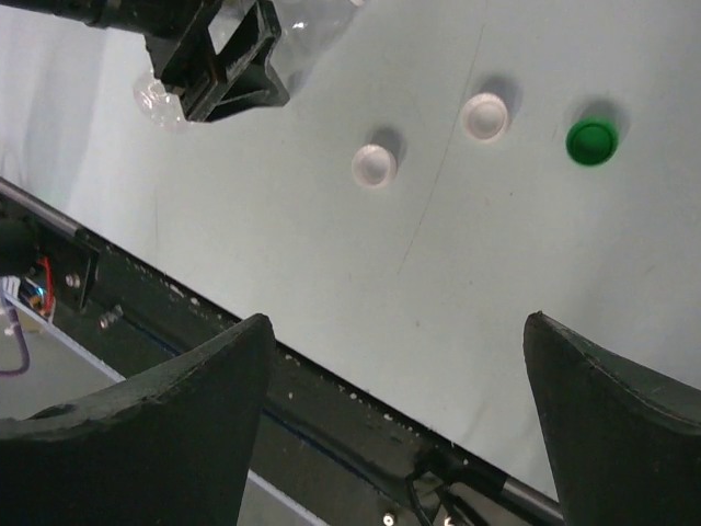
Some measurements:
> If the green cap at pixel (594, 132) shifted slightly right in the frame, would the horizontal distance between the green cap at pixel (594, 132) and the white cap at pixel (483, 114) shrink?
no
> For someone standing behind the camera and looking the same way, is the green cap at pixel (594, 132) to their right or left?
right
